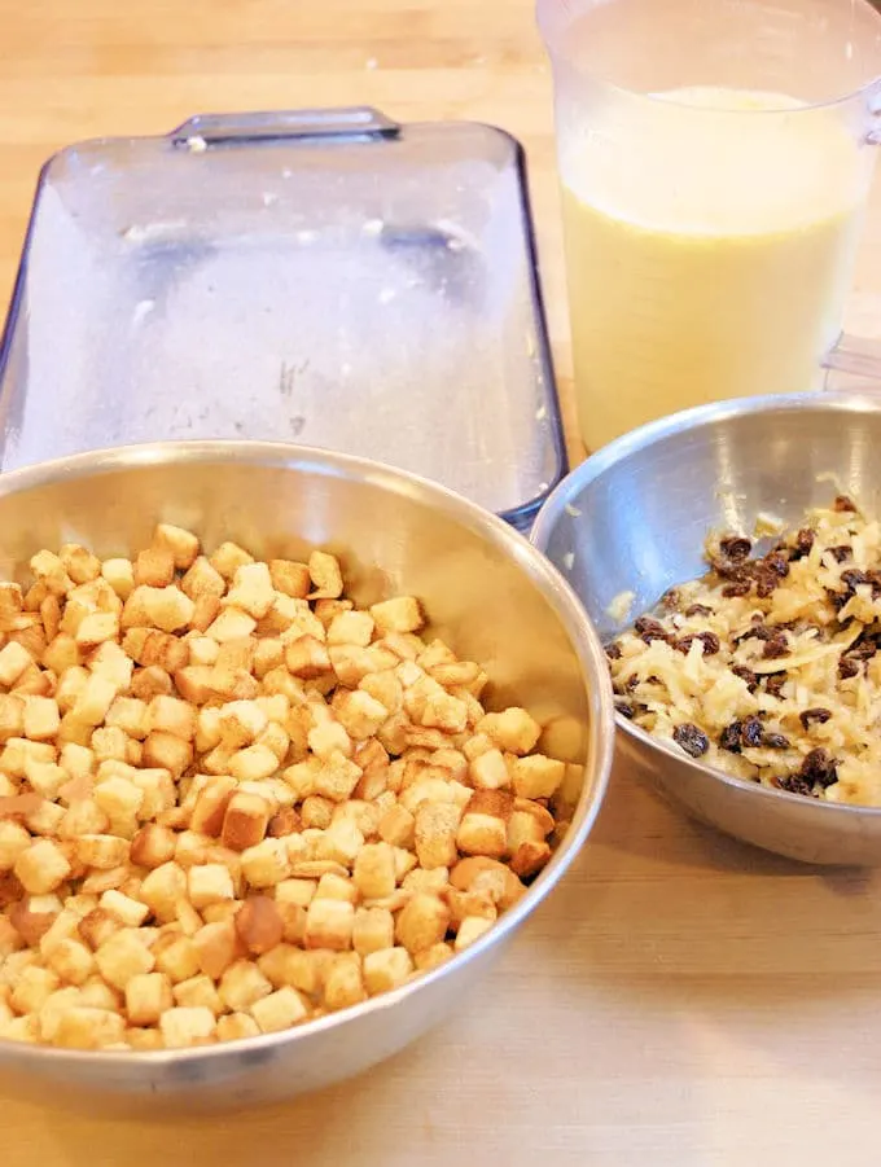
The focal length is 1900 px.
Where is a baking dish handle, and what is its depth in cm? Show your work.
Location: (284, 126)
Endpoints: (170, 134), (395, 123)
Size in pixels = √((395 − 170)² + (134 − 123)²) = 225 px
Physical size ≈ 10.5 cm
Depth = focal length × physical size / size in pixels = 1900 × 10.5 / 225 = 88.7 cm
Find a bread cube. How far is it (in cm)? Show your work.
Location: (88, 1029)
Endpoints: (55, 1030), (125, 1026)
Size in pixels = √((125 − 55)² + (1030 − 1026)²) = 70 px
Physical size ≈ 1.9 cm
Depth = focal length × physical size / size in pixels = 1900 × 1.9 / 70 = 51.6 cm
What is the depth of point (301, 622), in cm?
64.0
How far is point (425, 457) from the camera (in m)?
0.768
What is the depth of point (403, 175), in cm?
89.2
